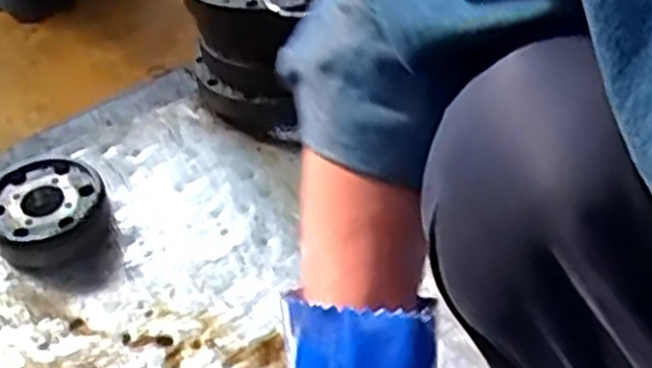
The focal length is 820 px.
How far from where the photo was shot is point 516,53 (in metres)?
0.304

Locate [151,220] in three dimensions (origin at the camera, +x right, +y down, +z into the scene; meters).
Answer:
(-0.175, 0.037, 0.827)

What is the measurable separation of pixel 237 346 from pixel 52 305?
182mm

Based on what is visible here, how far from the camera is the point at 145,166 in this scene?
2.825 feet

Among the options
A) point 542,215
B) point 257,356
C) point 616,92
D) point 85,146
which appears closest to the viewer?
point 616,92

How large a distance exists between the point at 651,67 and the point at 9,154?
75.6 centimetres

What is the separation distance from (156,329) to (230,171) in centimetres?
19.3

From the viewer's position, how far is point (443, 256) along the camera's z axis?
31.6 centimetres

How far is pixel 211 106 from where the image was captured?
915 millimetres

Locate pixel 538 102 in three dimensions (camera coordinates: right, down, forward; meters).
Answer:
(0.074, -0.028, 0.285)

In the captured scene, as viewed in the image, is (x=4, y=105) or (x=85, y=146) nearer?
(x=85, y=146)

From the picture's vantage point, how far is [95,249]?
798 mm

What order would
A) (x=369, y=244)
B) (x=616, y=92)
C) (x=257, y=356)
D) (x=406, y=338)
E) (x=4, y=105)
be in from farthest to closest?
(x=4, y=105) > (x=257, y=356) > (x=369, y=244) > (x=406, y=338) > (x=616, y=92)

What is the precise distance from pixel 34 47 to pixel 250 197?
13.97 inches

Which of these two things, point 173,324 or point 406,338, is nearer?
point 406,338

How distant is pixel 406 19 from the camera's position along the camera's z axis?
1.089ft

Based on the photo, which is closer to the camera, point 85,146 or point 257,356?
point 257,356

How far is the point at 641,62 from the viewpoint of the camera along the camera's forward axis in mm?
234

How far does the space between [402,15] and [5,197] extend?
1.921 ft

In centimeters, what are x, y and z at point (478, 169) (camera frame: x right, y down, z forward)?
(5.5, -0.5, 29.4)

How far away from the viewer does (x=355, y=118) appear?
376 millimetres

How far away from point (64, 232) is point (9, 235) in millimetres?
50

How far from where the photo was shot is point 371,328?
1.106 feet
